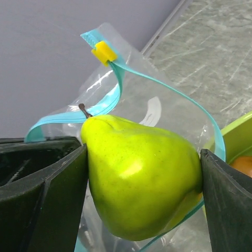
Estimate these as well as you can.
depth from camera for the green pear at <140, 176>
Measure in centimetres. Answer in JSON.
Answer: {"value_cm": 11.0}
